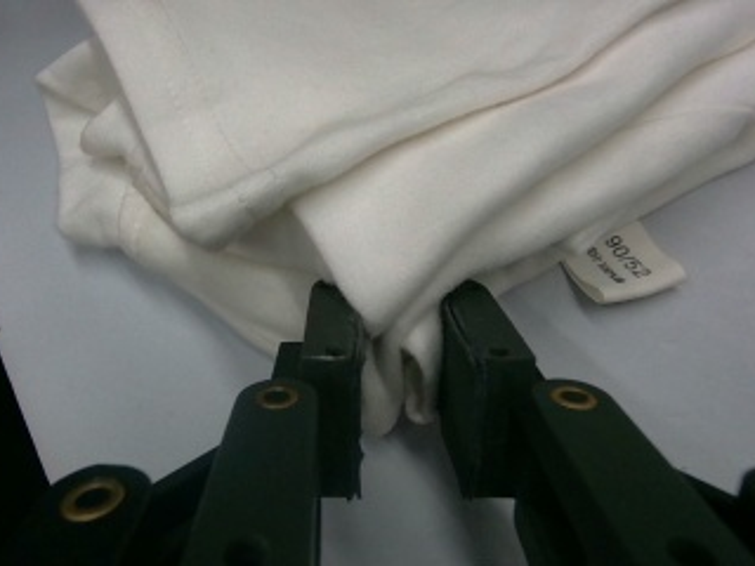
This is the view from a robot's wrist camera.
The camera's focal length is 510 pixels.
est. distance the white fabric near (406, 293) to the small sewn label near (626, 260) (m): 0.044
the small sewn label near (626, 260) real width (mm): 18
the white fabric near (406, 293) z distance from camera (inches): 3.5
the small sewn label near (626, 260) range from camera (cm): 9.7
